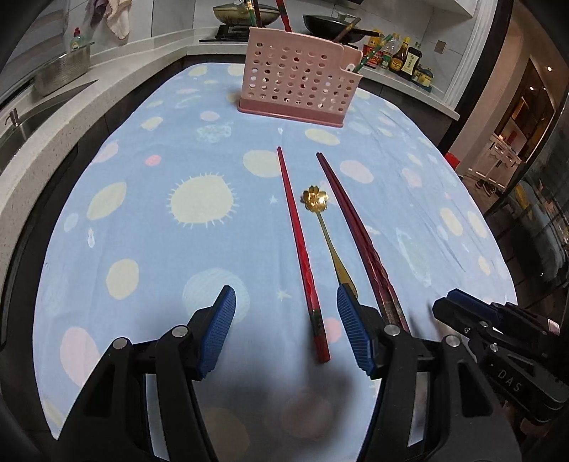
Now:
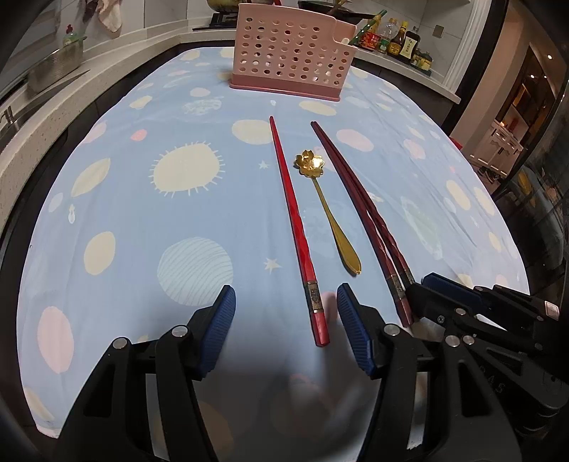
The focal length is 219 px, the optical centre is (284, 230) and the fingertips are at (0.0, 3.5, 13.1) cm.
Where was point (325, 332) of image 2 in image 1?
[327, 351]
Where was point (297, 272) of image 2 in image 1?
[304, 301]
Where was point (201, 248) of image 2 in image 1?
[221, 279]
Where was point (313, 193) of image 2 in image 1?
[317, 228]
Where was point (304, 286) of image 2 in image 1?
[310, 314]
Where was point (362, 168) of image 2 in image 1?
[361, 201]
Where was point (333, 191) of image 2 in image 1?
[335, 226]
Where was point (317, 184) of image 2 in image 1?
[321, 218]
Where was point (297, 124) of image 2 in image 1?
[304, 156]
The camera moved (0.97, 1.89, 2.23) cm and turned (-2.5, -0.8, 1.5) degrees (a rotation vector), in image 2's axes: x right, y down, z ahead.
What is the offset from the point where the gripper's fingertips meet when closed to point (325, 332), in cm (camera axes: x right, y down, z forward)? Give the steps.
In image 1: (327, 351)
Lens distortion: too large to triangulate
Estimated depth: about 11.5 cm
Right of the camera: about 2.3 cm
Down from the camera: about 5.8 cm
From the fingertips = (right, down, depth) - fingertips = (2.3, 5.8, 11.5) - (0.0, 3.5, 13.1) = (2.3, 2.3, -1.6) cm
Would the fingertips close on that exact spot? no
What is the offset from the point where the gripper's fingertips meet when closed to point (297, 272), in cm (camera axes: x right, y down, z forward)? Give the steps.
In image 1: (304, 301)
Lens distortion: too large to triangulate
Estimated depth: about 13.7 cm
Right of the camera = (x - centre x) * depth / focal length = (297 - 284) * 13.7 / 219 = 0.8 cm
Down from the camera = (y - centre y) * depth / focal length = (272 - 230) * 13.7 / 219 = 2.6 cm
From the fingertips = (right, down, depth) - fingertips = (0.8, 2.6, 13.7) - (0.0, 3.5, 13.1) = (0.8, -0.9, 0.6) cm
Would the fingertips close on that exact spot? maybe
